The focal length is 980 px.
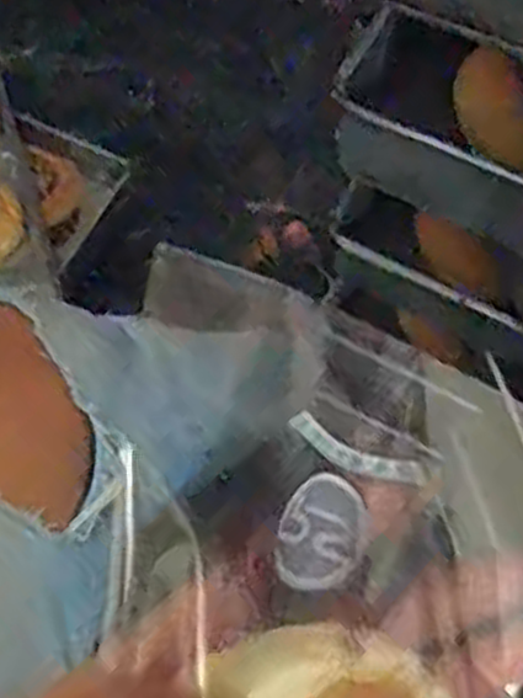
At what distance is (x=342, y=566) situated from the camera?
0.27m

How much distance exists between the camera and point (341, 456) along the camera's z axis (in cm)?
26.2

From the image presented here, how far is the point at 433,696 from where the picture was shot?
22.6 centimetres

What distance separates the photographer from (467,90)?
1.519ft

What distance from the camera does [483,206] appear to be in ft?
1.64

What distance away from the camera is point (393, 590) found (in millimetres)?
278

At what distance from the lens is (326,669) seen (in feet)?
0.69
